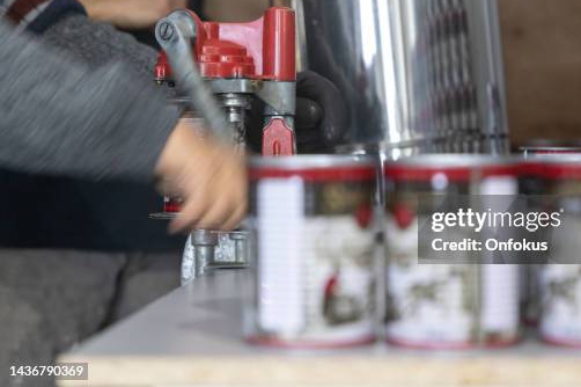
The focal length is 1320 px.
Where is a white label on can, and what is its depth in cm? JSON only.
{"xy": [280, 254], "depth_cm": 78.6}
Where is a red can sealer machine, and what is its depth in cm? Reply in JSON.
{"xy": [226, 100], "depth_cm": 106.3}
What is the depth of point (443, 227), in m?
0.79
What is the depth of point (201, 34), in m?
1.07
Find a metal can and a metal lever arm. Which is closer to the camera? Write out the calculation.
Metal can: pixel (311, 250), depth: about 78.2 cm
Metal lever arm: pixel (188, 70), depth: about 101.4 cm
Comparison: 78.2 < 101.4
Closer to the camera: metal can
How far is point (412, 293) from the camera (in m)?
0.78
